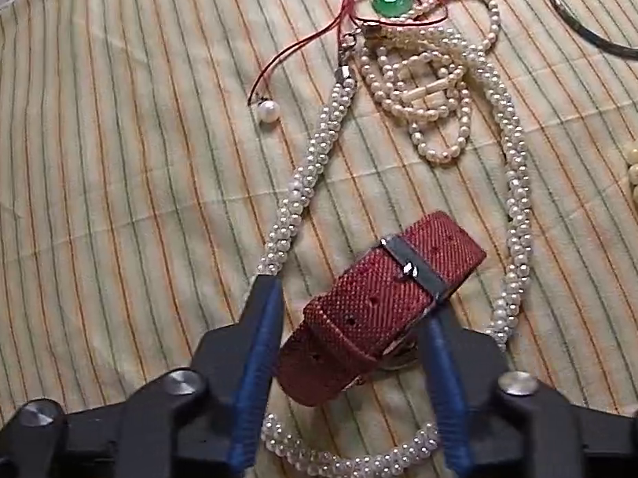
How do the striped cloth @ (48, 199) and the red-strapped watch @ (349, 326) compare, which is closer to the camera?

The red-strapped watch is closest.

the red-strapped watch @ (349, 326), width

About 2.0 centimeters.

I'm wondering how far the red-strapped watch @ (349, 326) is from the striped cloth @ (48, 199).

approx 14.4 centimeters

